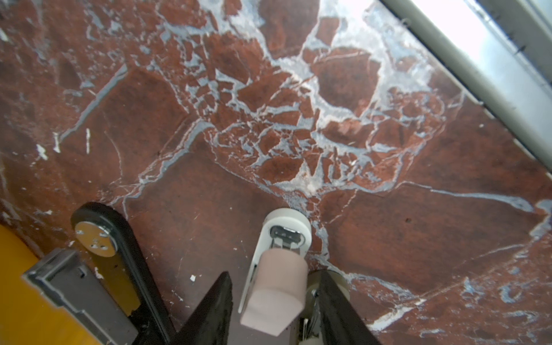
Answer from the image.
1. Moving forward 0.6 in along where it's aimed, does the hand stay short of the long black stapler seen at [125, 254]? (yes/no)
yes
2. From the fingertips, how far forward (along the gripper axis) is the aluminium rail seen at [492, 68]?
About 0.6 in, forward only.
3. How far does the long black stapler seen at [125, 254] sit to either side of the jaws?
It comes to 4.0 in left.
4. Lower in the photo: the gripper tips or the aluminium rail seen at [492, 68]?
In the photo, the gripper tips appear lower than the aluminium rail seen at [492, 68].
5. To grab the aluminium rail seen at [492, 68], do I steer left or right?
My answer: right.
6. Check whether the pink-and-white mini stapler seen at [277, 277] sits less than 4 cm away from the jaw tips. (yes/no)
yes
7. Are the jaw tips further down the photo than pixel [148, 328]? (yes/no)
No.
